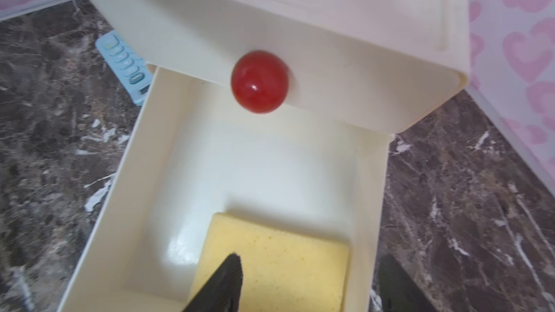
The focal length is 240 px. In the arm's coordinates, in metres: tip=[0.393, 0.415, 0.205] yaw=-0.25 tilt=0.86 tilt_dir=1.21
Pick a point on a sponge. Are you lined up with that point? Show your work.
Sponge: at (285, 271)
Where the gripper would land, going straight down: (292, 251)
Offset right in the image: about -0.006 m
Offset up in the image: about -0.014 m
Image right, in the arm's axes = (cos(yaw), sin(yaw)) = (cos(-0.25), sin(-0.25)) = (0.969, -0.247)
Image up, in the arm's axes = (-sin(yaw), cos(yaw)) = (0.247, 0.969)
Move = offset right * image right + offset up * image up = -0.006 * (0.969, -0.247) + (-0.014) * (0.247, 0.969) = (-0.009, -0.012) m
Goal = tip + move = (0.393, 0.415) + (-0.009, -0.012) = (0.384, 0.403) m
Length of the move = sqrt((-0.009)^2 + (-0.012)^2) = 0.015 m
Lined up (within 0.02 m)? 0.015 < 0.02, so yes
